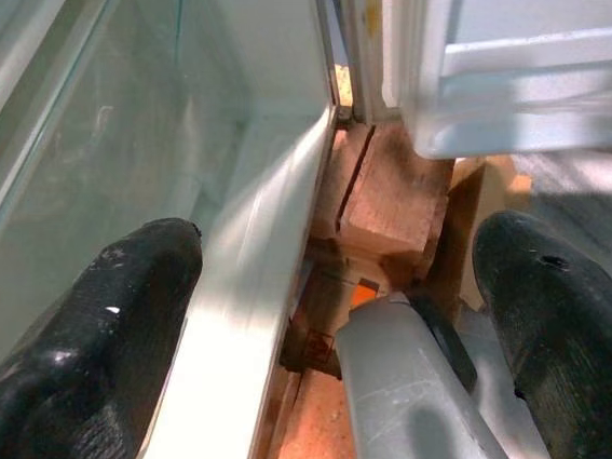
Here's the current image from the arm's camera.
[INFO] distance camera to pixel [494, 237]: 9cm.
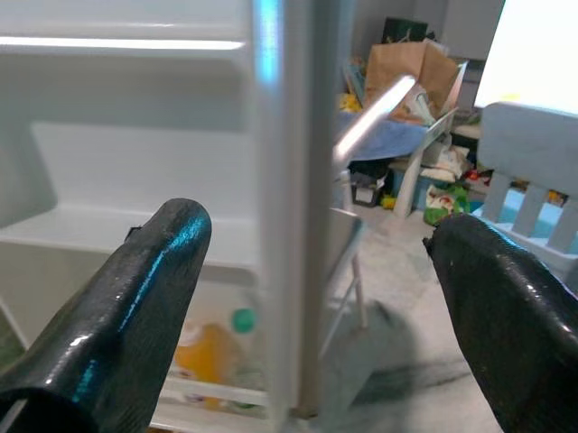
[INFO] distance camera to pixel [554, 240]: 96cm.
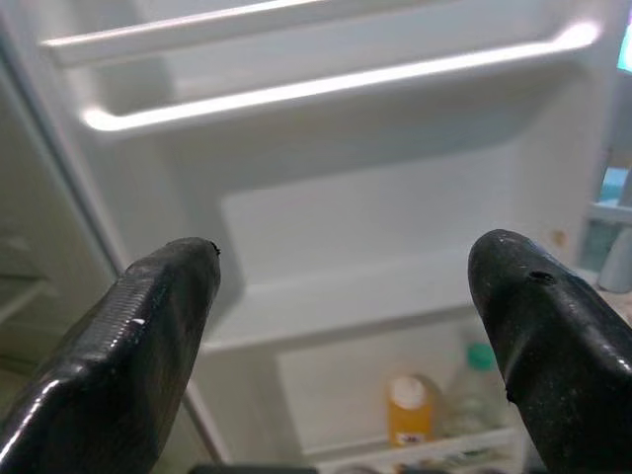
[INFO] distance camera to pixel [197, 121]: 25cm.
